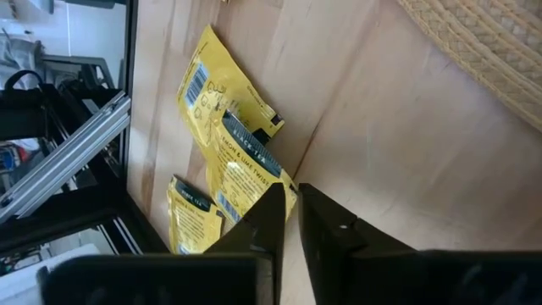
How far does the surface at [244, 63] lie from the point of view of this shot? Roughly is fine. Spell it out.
fourteen centimetres
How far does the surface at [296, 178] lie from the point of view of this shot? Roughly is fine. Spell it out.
thirteen centimetres
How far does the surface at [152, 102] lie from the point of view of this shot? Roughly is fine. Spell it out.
twenty-two centimetres
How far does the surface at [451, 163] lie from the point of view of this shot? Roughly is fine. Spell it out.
nine centimetres
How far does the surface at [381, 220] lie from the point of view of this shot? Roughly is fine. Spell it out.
eleven centimetres
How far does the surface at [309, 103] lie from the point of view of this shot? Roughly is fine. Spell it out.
twelve centimetres
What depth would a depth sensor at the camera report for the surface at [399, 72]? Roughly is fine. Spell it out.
ten centimetres
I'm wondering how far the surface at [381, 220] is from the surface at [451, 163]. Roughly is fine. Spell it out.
three centimetres
